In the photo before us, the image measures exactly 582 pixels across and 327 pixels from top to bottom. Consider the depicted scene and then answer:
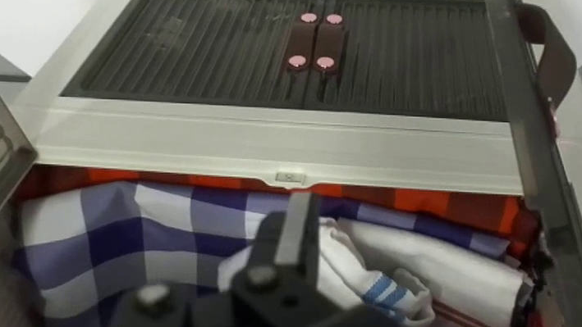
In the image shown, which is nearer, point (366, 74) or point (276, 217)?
point (276, 217)

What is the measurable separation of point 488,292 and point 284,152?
0.18m

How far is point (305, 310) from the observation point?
0.351 feet

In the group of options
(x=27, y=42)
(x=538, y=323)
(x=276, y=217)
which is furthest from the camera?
(x=27, y=42)

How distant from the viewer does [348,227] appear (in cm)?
44.6

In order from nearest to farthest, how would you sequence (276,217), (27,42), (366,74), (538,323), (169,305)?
(169,305) → (276,217) → (538,323) → (366,74) → (27,42)

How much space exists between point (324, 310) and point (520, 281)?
1.164 feet

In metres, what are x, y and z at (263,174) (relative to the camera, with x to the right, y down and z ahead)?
(-0.018, 0.007, 0.430)

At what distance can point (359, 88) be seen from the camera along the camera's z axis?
1.591 feet

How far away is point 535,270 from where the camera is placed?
42.6 centimetres

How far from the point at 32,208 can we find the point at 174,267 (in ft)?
0.39

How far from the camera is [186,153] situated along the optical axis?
443 mm

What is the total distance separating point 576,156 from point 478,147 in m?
0.07

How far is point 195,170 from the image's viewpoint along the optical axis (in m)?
0.44

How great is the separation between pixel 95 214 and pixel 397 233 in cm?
22.9

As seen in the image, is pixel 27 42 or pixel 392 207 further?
pixel 27 42

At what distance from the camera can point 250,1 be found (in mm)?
602

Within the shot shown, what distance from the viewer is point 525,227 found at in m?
0.42

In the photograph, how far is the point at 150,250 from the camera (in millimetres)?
514

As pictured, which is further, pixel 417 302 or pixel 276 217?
pixel 417 302

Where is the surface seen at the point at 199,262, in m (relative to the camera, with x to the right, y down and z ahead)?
(-0.075, 0.083, 0.519)

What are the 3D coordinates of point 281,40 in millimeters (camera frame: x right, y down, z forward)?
(-8, -112, 548)

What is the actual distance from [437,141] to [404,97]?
6.1cm
